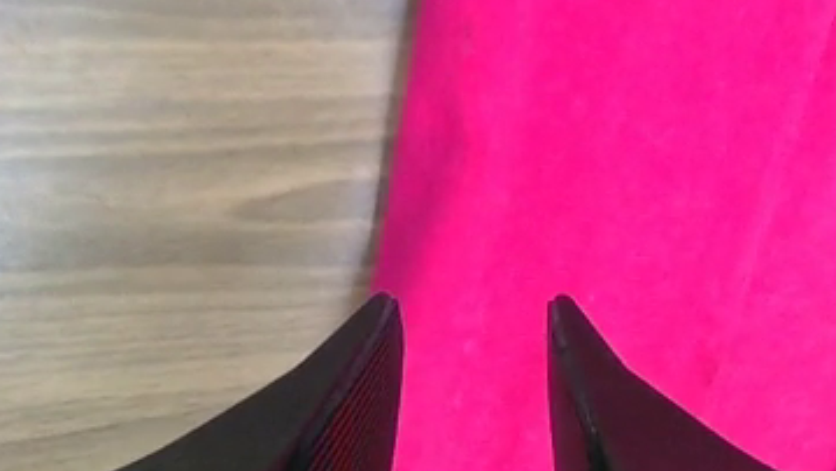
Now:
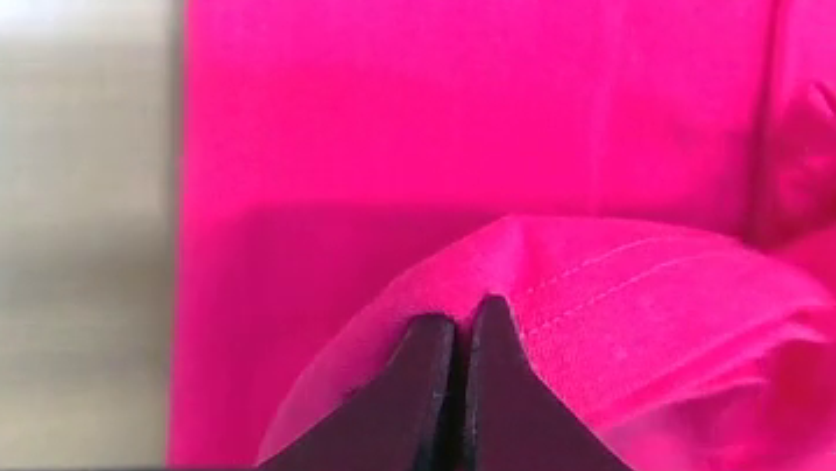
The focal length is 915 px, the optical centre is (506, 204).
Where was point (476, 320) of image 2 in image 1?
on the gripper
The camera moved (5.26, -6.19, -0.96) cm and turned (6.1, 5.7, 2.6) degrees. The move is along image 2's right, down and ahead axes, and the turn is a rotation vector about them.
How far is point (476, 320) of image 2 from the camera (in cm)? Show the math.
Match in image 1: it moves with the camera, so can't triangulate
Depth: about 13.3 cm
